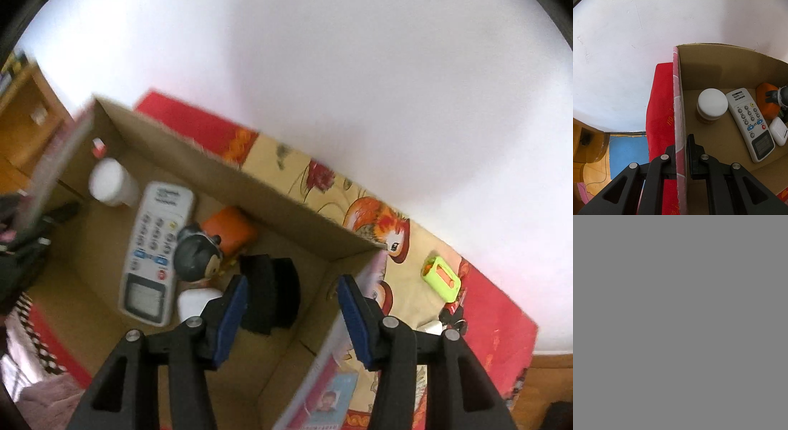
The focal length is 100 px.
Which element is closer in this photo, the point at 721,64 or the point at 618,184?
the point at 618,184

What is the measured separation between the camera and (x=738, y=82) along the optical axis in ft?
0.56

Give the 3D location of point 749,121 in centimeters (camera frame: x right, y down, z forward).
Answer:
(11.5, 2.3, 14.1)

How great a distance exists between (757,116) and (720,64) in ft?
0.36

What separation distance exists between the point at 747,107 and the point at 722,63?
86 millimetres

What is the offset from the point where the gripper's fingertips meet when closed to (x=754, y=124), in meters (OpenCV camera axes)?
(0.120, -0.012, 0.009)

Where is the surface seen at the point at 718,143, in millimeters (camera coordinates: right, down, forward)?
(61, 58, 149)

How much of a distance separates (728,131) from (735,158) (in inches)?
1.95

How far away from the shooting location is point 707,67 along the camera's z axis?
14.5 centimetres

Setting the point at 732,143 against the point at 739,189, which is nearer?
the point at 739,189

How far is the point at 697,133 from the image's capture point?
0.16 meters

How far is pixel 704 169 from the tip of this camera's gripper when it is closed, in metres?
0.07

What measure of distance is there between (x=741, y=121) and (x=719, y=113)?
0.06 meters

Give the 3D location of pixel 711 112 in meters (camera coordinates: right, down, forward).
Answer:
(0.039, 0.006, 0.124)

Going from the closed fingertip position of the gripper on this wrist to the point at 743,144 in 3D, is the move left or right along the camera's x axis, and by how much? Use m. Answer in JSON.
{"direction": "right", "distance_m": 0.101}

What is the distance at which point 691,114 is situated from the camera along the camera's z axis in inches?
6.72

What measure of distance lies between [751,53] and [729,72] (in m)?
0.06

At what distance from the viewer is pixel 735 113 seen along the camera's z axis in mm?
149

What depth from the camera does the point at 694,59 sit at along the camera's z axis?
0.13 meters

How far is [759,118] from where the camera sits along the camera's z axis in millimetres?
140

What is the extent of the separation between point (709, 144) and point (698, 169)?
0.09 metres

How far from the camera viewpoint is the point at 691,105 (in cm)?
17.9

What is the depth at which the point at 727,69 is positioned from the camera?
0.481 ft
